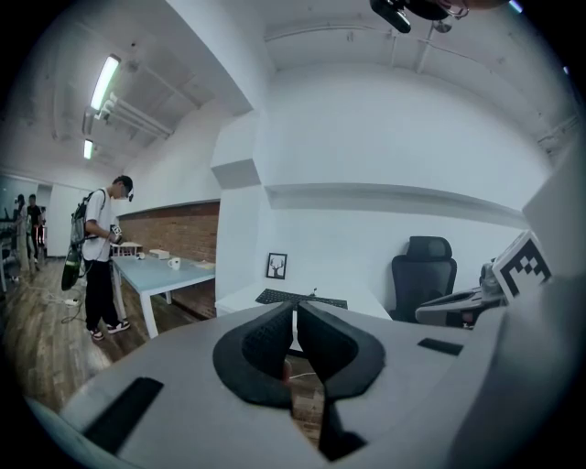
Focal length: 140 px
How much greater is the camera distance to point x=341, y=143 than to the keyboard @ x=274, y=296, in cm? No need to be exact.
=> 21 centimetres
I'm checking: point x=376, y=135 further than 140 centimetres from the camera? (Y/N)
=> N
Estimate the camera's range to point x=247, y=273. Use cm. No need to be exact.
=> 97 centimetres
